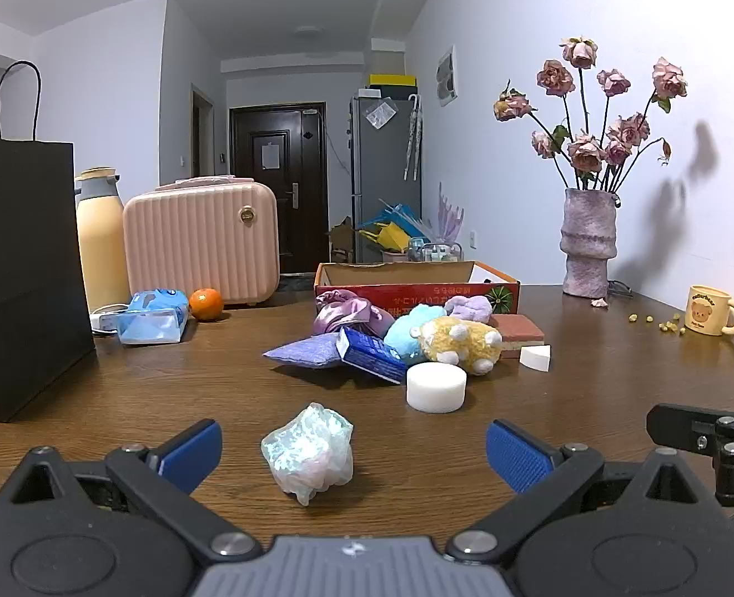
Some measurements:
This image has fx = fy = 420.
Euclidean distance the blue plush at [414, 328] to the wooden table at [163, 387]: 30.1 cm.
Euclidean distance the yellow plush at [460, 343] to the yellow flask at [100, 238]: 71.5 cm.
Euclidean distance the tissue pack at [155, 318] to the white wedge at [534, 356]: 53.7 cm.
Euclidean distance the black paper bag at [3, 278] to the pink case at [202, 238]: 41.4 cm.
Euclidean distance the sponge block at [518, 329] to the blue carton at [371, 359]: 22.2 cm.
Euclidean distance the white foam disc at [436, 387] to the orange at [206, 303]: 46.5 cm.
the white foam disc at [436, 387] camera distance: 38.5 cm.
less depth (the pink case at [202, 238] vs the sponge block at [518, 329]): The sponge block.
